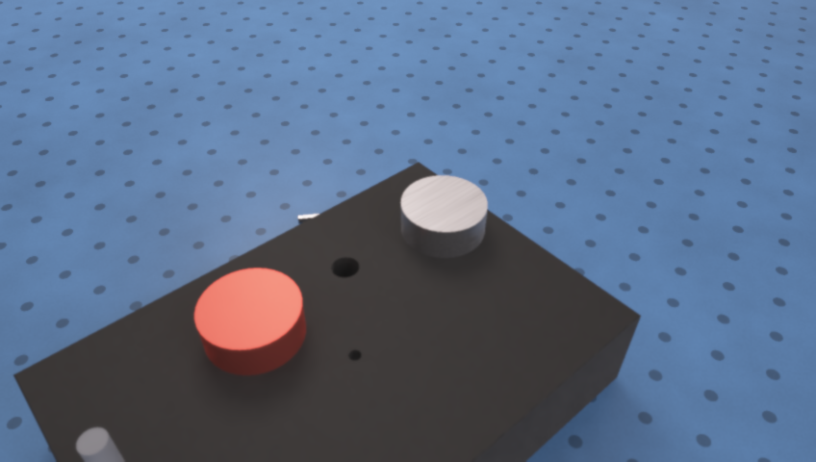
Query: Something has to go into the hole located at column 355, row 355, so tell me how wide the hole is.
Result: approx. 4 millimetres
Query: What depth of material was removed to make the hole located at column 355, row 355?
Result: approx. 3 millimetres
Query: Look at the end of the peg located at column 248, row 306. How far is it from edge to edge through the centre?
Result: approx. 32 millimetres
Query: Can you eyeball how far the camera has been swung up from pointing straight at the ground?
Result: approx. 47 deg
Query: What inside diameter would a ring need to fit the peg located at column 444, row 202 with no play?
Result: approx. 31 millimetres
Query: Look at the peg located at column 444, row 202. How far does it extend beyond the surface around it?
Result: approx. 13 millimetres
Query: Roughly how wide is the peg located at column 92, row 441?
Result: approx. 7 millimetres
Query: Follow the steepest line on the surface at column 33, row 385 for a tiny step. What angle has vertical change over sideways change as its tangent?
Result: approx. 0 deg
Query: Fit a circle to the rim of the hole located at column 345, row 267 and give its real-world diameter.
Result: approx. 10 millimetres
